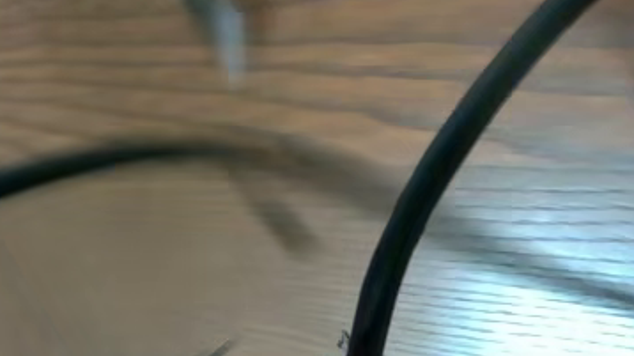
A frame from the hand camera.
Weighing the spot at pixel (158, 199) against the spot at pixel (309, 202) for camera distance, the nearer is the spot at pixel (309, 202).
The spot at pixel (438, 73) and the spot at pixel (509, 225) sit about 57 mm from each other.
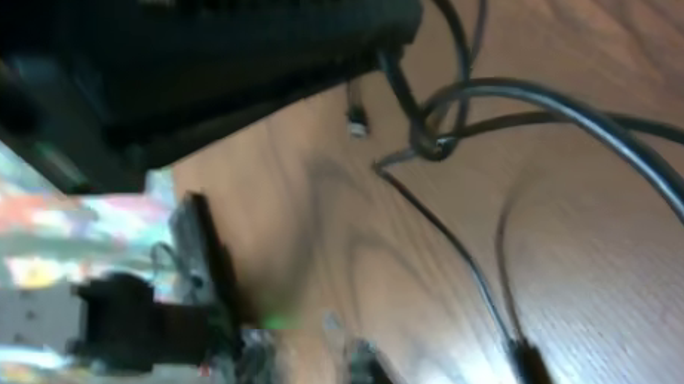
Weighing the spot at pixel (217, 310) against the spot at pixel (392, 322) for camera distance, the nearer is the spot at pixel (392, 322).
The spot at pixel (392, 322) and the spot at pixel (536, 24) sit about 232 mm from each other.
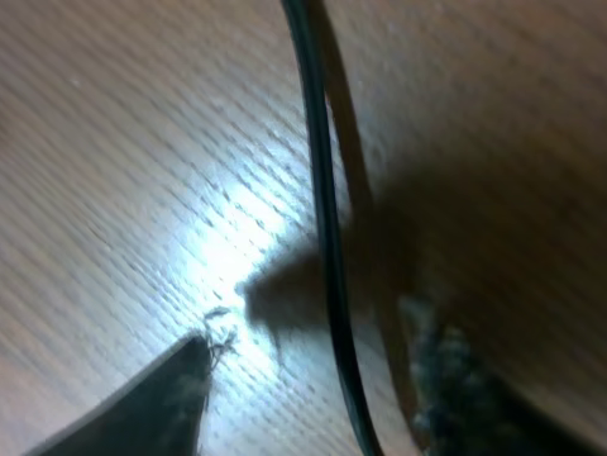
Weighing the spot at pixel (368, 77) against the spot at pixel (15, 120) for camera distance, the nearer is the spot at pixel (368, 77).
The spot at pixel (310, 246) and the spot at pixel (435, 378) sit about 39 mm from each other.
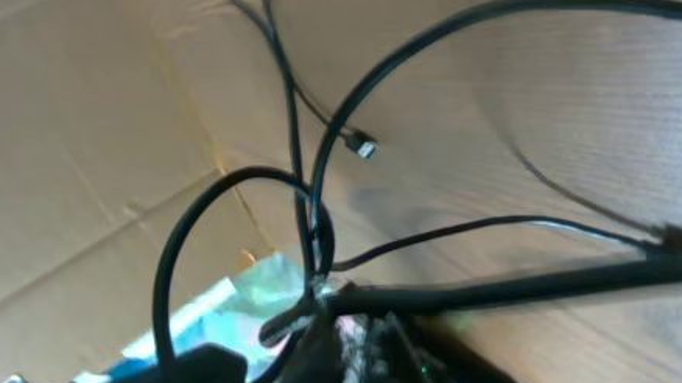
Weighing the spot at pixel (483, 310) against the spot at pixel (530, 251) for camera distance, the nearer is the spot at pixel (530, 251).
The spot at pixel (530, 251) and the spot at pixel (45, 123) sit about 767 mm from each other.
